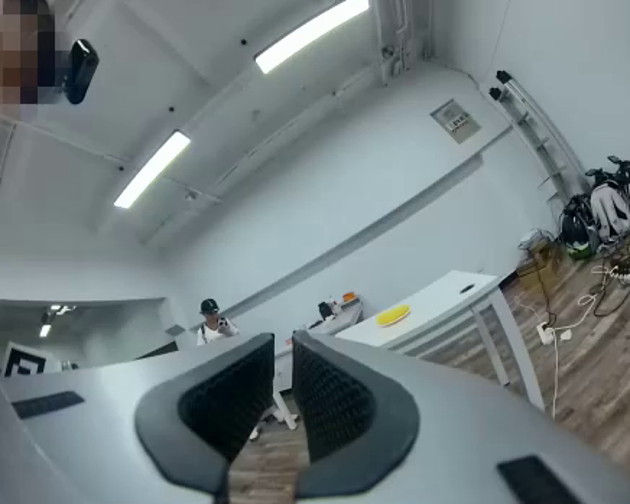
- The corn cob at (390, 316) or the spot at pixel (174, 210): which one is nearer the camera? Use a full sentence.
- Comparing the corn cob at (390, 316) and the spot at pixel (174, 210), the smaller distance from the camera belongs to the corn cob at (390, 316).
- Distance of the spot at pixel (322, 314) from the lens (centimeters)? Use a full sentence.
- The estimated depth of the spot at pixel (322, 314) from the camera is 258.9 cm.
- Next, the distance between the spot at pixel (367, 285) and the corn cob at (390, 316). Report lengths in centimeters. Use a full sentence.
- The distance separating the spot at pixel (367, 285) and the corn cob at (390, 316) is roughly 169.6 cm.
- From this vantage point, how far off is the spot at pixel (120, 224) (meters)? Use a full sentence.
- The estimated depth of the spot at pixel (120, 224) from the camera is 2.690 m.
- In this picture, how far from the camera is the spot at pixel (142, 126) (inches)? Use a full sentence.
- Seen from the camera, the spot at pixel (142, 126) lies at a depth of 68.2 in.
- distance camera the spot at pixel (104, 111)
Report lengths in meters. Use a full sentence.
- The distance between the lens and the spot at pixel (104, 111) is 1.308 m.
